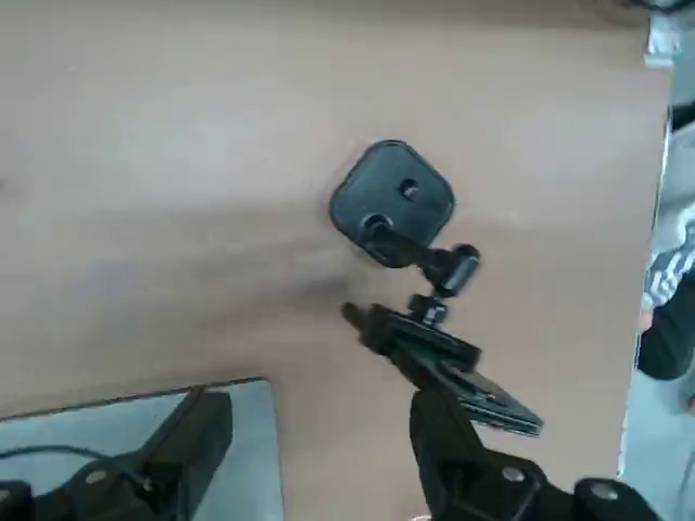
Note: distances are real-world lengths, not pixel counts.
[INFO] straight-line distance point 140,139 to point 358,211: 9 in
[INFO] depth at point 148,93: 16 in
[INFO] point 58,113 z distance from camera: 15 in
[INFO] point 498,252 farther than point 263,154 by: 4 in
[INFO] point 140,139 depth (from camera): 16 in
